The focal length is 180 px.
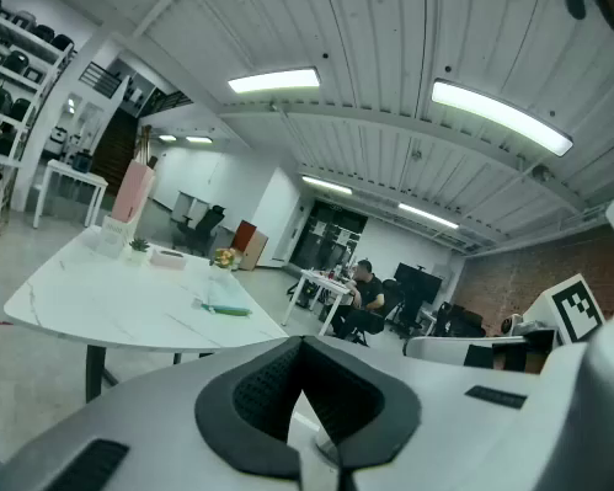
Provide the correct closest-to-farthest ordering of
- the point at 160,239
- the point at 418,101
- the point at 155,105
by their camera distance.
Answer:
the point at 418,101, the point at 160,239, the point at 155,105

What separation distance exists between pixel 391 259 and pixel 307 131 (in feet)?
11.76

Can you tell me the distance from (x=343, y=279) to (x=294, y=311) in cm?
92.9

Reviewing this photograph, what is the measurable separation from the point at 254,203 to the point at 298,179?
1.46 meters

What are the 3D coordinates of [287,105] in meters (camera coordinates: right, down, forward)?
(-0.280, -2.111, 2.389)

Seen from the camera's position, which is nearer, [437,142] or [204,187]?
[437,142]

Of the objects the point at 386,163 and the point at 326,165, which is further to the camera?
the point at 326,165

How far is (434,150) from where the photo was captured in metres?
2.07

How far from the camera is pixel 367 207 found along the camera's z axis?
4725 millimetres

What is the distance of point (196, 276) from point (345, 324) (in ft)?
6.16

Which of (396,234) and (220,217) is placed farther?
(396,234)

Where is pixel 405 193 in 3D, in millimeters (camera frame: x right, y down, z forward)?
(2057, -1077, 3568)

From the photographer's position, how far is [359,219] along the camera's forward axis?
4.76 m

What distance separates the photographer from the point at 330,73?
1.62m

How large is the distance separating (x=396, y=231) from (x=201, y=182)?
17.199ft

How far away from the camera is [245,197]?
390.2cm

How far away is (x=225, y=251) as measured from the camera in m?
0.75

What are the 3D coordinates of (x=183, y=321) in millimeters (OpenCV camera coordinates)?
(-302, 190, 387)

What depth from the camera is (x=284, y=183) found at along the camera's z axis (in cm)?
426.6

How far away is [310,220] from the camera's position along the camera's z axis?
5.14 meters

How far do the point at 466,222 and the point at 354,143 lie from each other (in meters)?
2.69

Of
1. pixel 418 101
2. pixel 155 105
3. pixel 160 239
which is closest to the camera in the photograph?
pixel 418 101

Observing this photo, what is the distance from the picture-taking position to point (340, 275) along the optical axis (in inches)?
120.41
